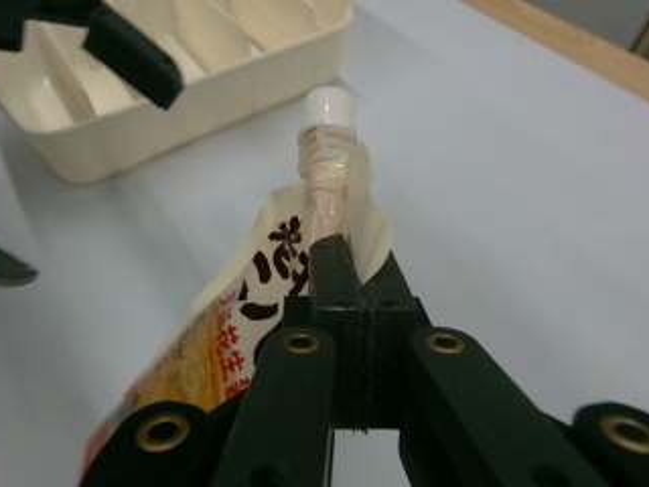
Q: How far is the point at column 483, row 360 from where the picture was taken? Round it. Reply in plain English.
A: The depth of the point at column 483, row 360 is 3 in.
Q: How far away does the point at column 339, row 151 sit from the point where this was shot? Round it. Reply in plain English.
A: In camera coordinates, the point at column 339, row 151 has a depth of 5 in.
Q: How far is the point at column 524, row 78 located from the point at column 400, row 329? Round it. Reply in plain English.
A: In the real scene, the point at column 524, row 78 and the point at column 400, row 329 are separated by 13 in, point to point.
